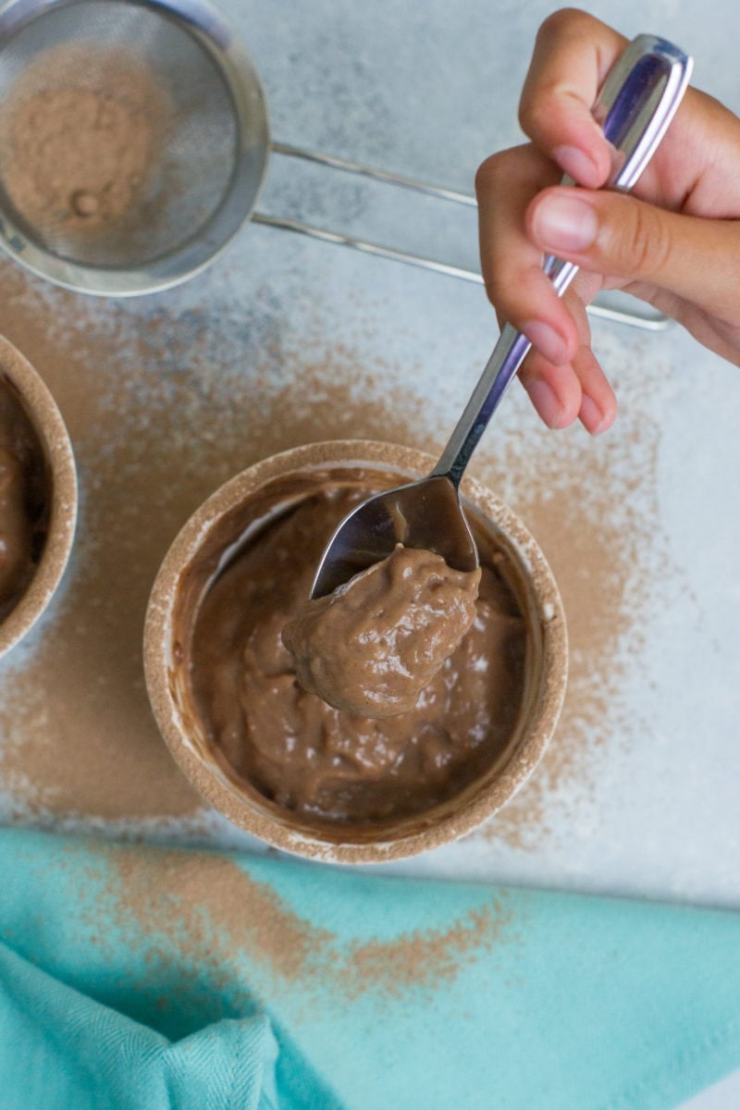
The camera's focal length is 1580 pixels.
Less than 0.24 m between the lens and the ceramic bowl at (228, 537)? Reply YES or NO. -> NO.
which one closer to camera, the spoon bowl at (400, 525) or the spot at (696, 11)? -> The spoon bowl at (400, 525).
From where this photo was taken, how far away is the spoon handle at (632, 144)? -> 0.300 m.
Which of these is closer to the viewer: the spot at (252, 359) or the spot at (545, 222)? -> The spot at (545, 222).
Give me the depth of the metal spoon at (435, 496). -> 0.331 m.
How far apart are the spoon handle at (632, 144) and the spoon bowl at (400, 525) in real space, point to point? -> 0.090 m.
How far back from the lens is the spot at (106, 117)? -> 0.373 m.
